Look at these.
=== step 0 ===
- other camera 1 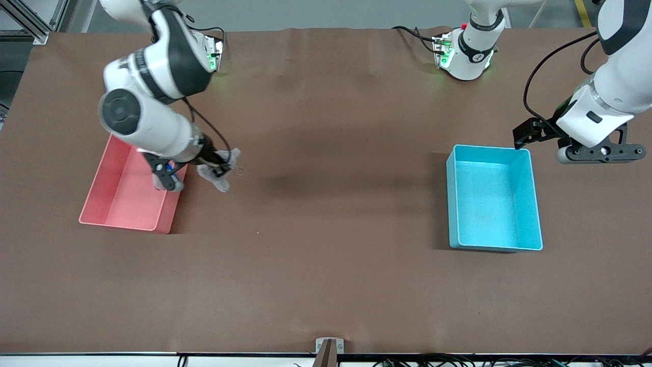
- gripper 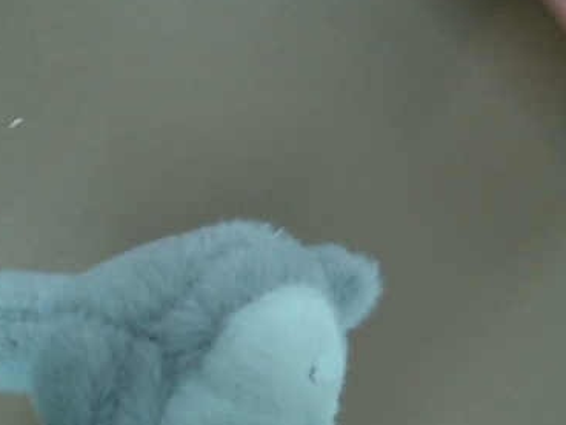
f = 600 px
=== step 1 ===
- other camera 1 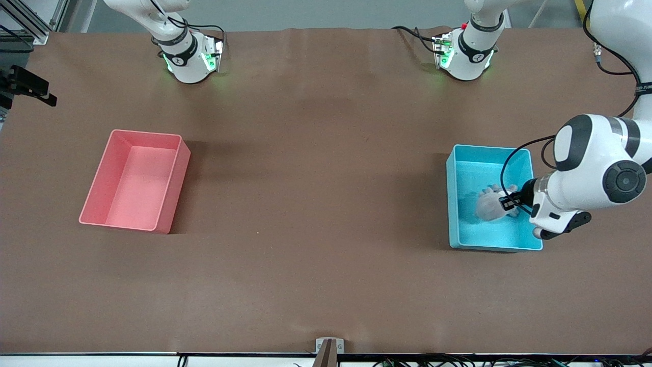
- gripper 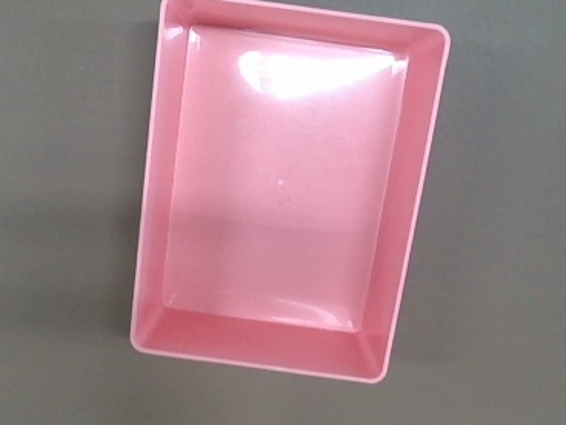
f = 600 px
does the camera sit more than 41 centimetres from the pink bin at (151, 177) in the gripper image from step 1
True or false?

true

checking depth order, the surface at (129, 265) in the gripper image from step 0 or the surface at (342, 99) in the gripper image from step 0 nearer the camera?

I'd say the surface at (129, 265) in the gripper image from step 0.

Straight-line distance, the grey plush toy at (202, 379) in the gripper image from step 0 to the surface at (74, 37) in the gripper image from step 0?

Approximately 31.1 centimetres.

